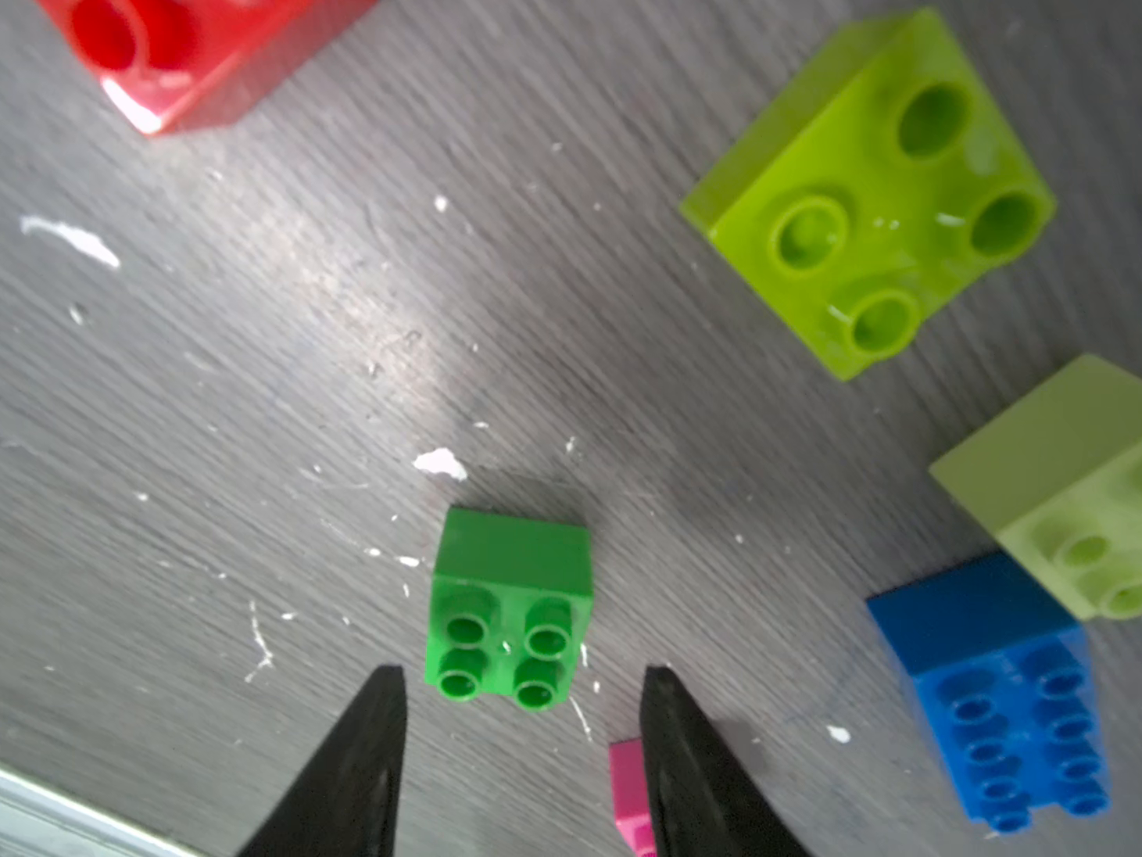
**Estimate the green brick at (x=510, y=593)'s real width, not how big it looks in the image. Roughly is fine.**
3 cm

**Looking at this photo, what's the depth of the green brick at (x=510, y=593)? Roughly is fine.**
10 cm

